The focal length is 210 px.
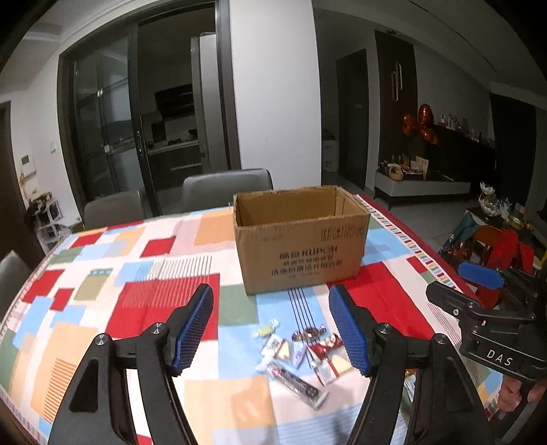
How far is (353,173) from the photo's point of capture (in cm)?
308.0

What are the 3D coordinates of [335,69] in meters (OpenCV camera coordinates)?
(1.111, -2.808, 2.680)

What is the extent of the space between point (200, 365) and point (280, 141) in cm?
140.9

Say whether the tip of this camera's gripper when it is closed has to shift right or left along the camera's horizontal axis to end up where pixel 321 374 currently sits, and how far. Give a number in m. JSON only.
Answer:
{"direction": "right", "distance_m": 0.073}

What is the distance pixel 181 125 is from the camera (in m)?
3.145

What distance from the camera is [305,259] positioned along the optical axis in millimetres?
361

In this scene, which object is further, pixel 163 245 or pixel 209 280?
pixel 163 245

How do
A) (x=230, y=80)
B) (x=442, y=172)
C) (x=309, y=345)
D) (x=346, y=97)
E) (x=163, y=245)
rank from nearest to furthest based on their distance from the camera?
(x=309, y=345), (x=163, y=245), (x=230, y=80), (x=442, y=172), (x=346, y=97)

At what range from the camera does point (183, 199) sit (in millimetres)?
795

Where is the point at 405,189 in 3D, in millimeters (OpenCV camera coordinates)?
(1614, -524, 2125)

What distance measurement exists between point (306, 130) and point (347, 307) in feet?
4.919

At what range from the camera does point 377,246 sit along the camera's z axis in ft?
1.630

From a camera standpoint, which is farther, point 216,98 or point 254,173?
point 216,98

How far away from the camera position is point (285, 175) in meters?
1.516

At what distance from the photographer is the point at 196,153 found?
3.083 m

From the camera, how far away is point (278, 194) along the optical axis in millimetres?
445

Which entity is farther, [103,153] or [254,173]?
[103,153]

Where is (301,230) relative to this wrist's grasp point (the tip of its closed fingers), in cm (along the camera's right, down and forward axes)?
(4.7, -3.8, 19.7)

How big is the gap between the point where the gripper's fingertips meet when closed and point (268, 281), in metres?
0.253

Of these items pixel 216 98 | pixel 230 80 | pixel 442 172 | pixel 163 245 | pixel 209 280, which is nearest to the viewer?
pixel 209 280

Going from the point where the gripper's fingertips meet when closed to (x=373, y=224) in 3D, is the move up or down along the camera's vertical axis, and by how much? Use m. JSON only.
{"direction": "up", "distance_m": 0.062}

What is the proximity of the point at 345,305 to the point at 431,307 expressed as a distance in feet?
1.243

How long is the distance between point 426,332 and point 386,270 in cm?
17.8

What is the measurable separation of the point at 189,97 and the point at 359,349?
3.817 m

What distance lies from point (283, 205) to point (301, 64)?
1.282 metres

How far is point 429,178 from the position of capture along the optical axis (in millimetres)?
2143

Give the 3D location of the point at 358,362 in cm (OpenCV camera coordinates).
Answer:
(3.4, 5.0, 6.5)
